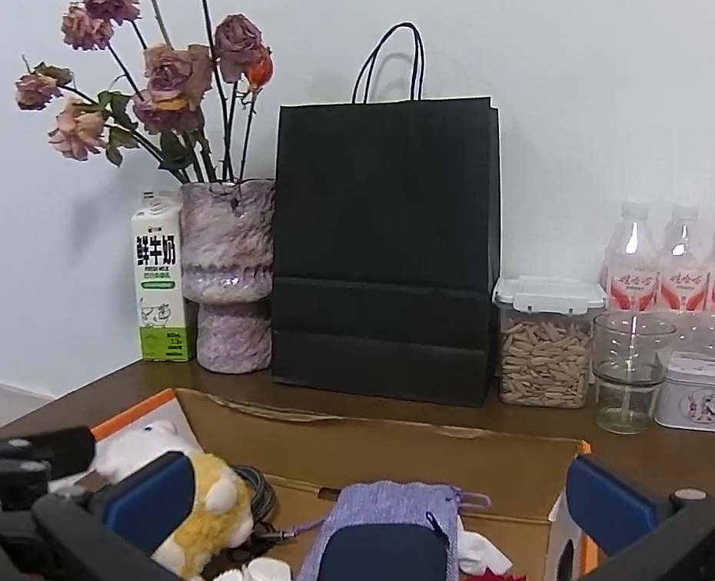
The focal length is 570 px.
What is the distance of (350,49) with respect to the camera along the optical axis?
698 mm

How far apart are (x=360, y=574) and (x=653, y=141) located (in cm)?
57.1

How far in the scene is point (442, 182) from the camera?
1.902ft

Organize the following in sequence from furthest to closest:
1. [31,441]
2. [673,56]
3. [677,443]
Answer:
[673,56] → [677,443] → [31,441]

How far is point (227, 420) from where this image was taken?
44.5 centimetres

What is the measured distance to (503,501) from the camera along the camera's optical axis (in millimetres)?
376

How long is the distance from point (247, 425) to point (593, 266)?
17.47 inches

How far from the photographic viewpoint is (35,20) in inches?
34.51

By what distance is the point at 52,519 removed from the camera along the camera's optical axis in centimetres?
7.5

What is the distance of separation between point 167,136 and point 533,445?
557 mm

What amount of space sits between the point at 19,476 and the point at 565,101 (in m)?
0.654

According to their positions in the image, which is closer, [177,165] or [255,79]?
[255,79]

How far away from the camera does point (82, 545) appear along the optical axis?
68mm

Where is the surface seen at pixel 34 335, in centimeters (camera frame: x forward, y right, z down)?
(99.9, -63.9, 8.0)

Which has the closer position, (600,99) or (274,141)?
(600,99)

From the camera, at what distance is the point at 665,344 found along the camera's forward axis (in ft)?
1.801

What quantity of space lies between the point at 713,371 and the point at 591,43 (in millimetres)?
401

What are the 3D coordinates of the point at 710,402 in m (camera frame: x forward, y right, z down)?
(0.496, 0.360, 0.111)

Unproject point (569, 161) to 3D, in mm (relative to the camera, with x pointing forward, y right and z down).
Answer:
(634, 249, -155)

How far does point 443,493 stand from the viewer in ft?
1.210

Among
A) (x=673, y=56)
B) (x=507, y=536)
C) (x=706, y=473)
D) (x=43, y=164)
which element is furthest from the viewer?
(x=43, y=164)

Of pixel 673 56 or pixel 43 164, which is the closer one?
pixel 673 56

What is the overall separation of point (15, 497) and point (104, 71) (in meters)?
0.876
